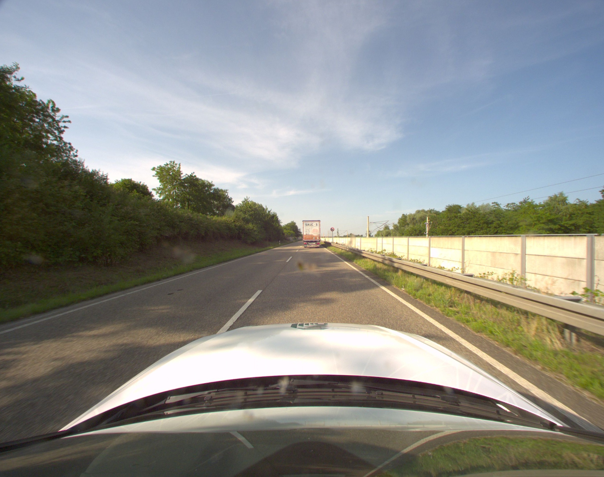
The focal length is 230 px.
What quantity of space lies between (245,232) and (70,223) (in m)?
26.6

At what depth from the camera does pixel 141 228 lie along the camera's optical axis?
1300 centimetres

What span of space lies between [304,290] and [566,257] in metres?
13.1

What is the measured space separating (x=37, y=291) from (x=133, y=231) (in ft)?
21.5

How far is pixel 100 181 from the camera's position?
1182 centimetres

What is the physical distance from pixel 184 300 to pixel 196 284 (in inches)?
86.2

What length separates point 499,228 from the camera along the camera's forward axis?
6535cm

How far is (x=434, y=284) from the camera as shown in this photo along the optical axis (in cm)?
717

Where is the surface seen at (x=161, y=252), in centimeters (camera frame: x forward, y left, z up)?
(1527, 975, -105)

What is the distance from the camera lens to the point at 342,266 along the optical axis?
12325mm

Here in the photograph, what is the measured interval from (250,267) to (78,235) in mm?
6875

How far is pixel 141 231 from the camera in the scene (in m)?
13.1

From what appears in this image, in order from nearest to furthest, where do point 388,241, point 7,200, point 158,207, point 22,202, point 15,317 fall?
point 15,317 → point 7,200 → point 22,202 → point 158,207 → point 388,241

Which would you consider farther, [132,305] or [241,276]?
[241,276]

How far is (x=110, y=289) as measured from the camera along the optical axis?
6419 mm

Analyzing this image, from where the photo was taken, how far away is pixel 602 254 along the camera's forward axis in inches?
365

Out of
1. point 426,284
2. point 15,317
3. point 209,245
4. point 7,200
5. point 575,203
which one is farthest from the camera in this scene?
point 575,203

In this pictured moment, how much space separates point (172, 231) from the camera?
18287 mm

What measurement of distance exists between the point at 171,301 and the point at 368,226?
4542 cm

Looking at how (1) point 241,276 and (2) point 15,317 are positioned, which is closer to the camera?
(2) point 15,317

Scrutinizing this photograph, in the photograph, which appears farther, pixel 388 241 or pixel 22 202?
pixel 388 241

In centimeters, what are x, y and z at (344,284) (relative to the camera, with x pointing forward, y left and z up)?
(742, -126, -155)

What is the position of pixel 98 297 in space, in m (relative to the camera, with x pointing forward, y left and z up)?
(5.97, 5.50, -1.58)
